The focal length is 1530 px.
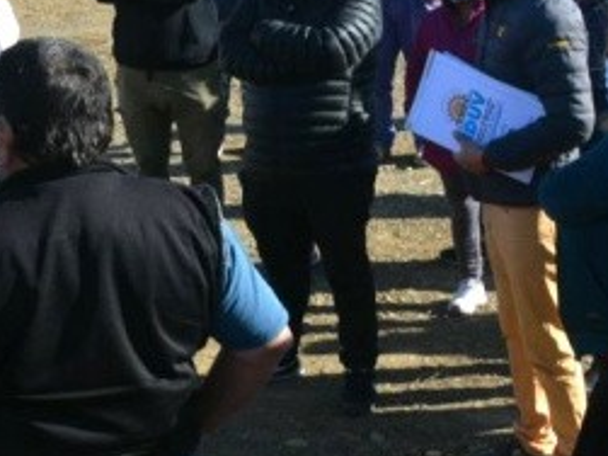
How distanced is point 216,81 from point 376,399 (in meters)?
1.71

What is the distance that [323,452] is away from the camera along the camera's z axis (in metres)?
5.50

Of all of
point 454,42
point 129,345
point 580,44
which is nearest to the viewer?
point 129,345

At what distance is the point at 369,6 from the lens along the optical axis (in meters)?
5.43

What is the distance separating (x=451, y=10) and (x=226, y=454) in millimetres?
2324

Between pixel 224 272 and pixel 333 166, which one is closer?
pixel 224 272

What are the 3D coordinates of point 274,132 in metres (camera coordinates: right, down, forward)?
(-0.10, -0.34, 5.49)

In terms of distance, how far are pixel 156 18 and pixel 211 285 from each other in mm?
3847

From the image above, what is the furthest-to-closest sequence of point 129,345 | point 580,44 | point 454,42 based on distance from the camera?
point 454,42, point 580,44, point 129,345

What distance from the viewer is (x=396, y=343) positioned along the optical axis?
648 cm

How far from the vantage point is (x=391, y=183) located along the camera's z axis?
8.71 m

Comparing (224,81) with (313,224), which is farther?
(224,81)

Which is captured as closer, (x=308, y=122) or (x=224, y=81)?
(x=308, y=122)

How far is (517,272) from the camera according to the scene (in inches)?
197

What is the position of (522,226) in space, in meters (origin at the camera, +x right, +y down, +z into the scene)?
(0.70, -0.01, 4.98)

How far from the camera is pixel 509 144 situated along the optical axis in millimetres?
4771

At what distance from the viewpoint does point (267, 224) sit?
572 cm

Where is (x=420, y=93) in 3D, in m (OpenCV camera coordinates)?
(0.38, -0.45, 5.11)

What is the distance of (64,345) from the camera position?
2756 millimetres

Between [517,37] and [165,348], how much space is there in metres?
2.37

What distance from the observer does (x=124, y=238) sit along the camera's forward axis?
2.77 m

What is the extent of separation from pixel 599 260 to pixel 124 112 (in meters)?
3.16

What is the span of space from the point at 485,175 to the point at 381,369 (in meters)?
1.48
